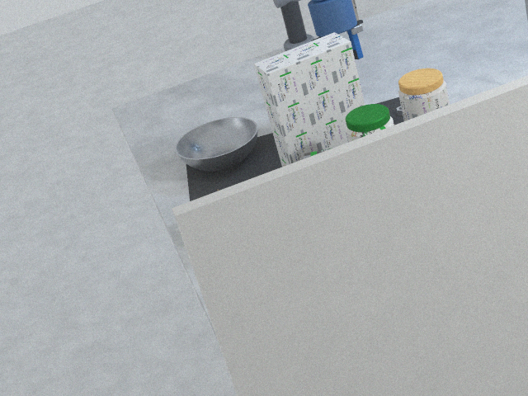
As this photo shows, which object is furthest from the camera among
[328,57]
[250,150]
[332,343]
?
[250,150]

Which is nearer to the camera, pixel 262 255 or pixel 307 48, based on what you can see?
pixel 262 255

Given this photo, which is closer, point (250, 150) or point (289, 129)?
point (289, 129)

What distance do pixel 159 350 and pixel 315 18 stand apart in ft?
4.423

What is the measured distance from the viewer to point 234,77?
2218 millimetres

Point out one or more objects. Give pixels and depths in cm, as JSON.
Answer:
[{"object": "bowl", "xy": [218, 143], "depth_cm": 191.8}]

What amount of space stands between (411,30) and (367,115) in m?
0.686

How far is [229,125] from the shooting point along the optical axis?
1.918m

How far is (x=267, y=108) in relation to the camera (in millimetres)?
1707

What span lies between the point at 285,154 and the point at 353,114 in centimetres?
17.6

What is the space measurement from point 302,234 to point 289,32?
113.8 centimetres

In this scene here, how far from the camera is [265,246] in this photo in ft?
3.697

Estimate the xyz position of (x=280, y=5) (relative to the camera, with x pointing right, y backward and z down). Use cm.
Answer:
(3.4, -215.7, -41.2)

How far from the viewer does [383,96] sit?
1.946 metres

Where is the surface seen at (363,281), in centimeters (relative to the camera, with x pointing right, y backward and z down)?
(11.7, -118.5, 9.9)

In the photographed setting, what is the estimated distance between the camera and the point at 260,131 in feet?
6.391

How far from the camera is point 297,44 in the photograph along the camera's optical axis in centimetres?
220.0

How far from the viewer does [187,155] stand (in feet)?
6.173
